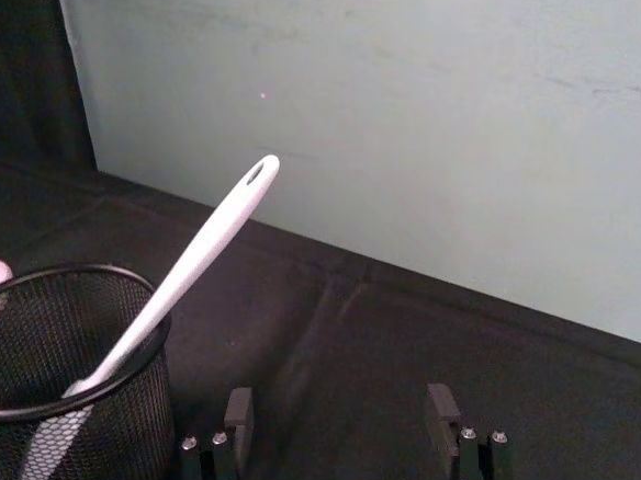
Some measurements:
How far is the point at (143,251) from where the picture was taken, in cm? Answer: Around 39.5 centimetres
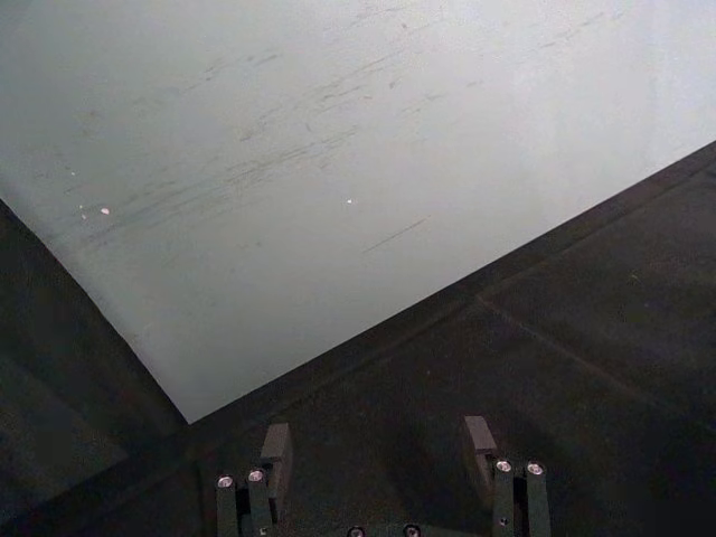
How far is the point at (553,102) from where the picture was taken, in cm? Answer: Around 78.8 centimetres
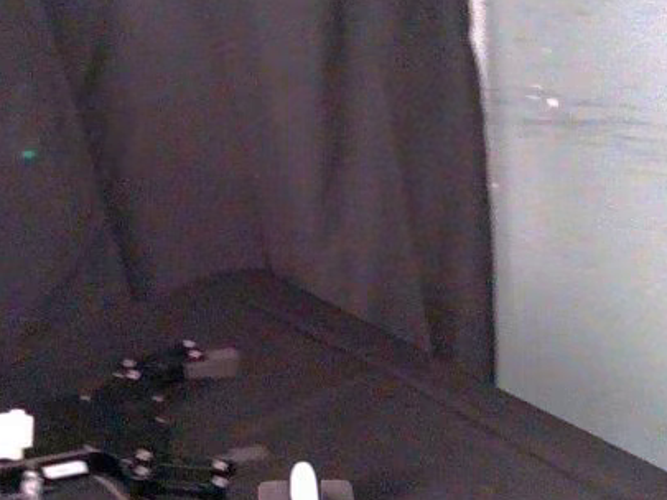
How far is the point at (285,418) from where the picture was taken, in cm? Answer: Around 56.0 centimetres
